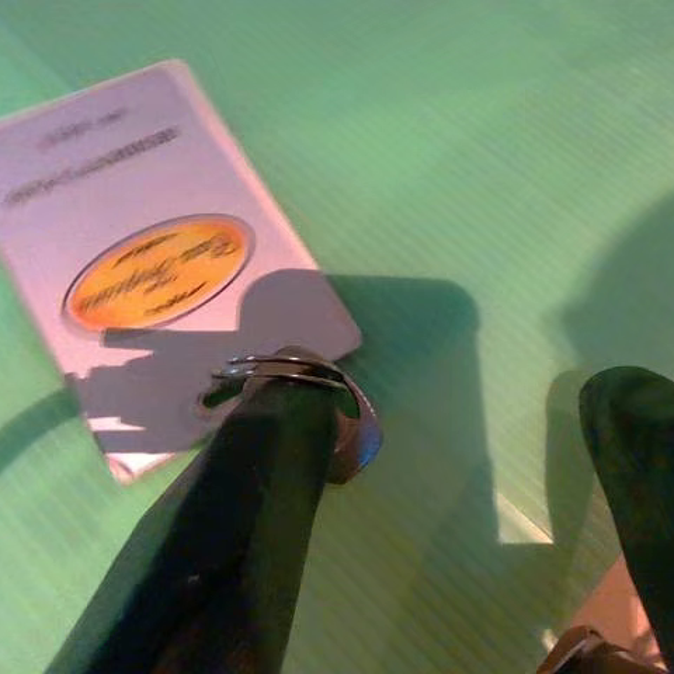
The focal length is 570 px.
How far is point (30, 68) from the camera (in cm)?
14.6
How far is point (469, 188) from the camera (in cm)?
14.4
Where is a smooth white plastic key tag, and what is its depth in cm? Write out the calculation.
Pixel: (131, 211)
Opposite edges: (31, 315), (268, 192)
Apparent span = √((268 − 31)² + (315 − 192)²) = 267 px
True span ≈ 5.5 cm
Distance = focal length × true span / apparent span = 570 × 5.5 / 267 = 11.7 cm
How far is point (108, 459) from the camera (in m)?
0.105
